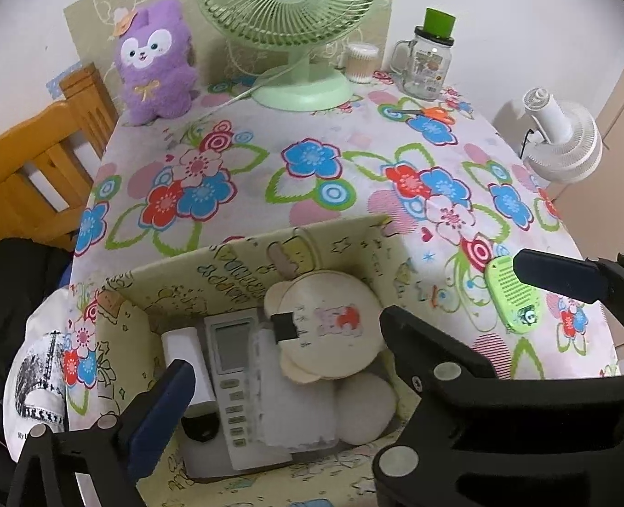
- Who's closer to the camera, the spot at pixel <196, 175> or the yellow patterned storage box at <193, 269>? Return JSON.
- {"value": "yellow patterned storage box at <193, 269>"}
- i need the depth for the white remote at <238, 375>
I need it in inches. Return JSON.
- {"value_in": 7.2}
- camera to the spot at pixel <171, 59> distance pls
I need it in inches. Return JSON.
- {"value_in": 12.7}
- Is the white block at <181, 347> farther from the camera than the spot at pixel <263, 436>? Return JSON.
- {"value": true}
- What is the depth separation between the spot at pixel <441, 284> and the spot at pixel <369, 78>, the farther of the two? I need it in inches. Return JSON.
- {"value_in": 8.2}
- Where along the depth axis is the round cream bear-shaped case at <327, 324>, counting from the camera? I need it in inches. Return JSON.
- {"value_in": 6.9}
